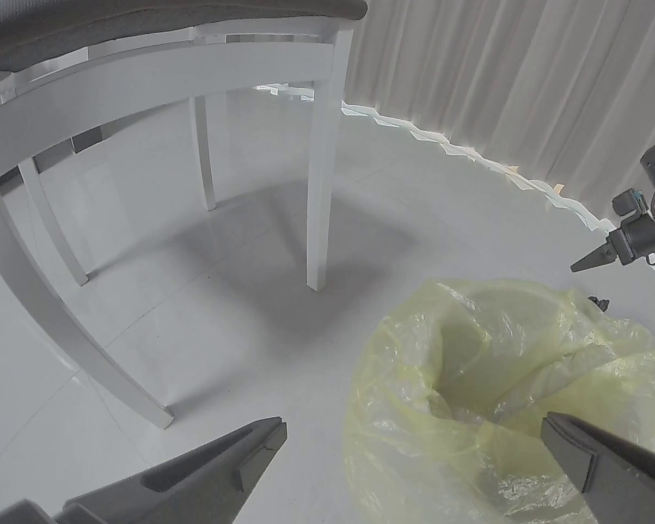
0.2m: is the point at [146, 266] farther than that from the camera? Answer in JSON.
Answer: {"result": true}
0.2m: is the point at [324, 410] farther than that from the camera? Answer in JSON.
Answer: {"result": true}
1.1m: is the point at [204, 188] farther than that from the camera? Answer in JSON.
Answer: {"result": false}
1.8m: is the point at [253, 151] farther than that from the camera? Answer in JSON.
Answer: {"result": false}
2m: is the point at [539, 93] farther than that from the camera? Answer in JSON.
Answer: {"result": false}
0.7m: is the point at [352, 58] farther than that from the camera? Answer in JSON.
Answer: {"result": true}
